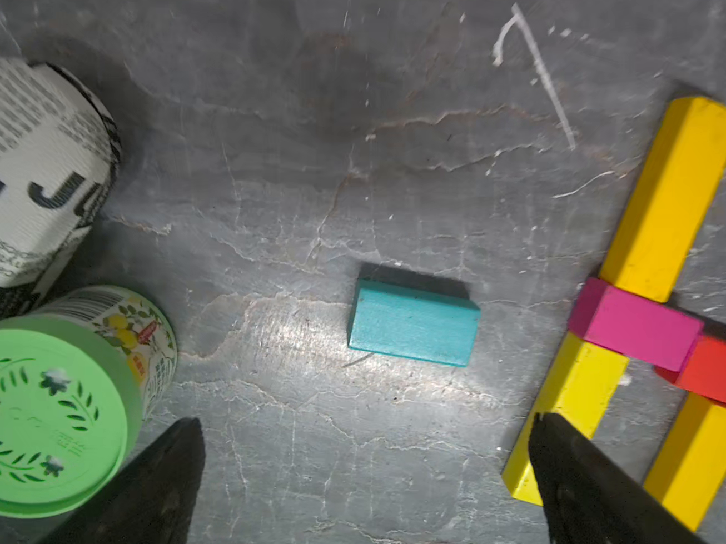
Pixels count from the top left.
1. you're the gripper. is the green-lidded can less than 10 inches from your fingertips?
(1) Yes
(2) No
(1) Yes
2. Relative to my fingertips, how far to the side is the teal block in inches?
0.8 inches to the right
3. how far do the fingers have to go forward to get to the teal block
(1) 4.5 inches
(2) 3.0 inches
(2) 3.0 inches
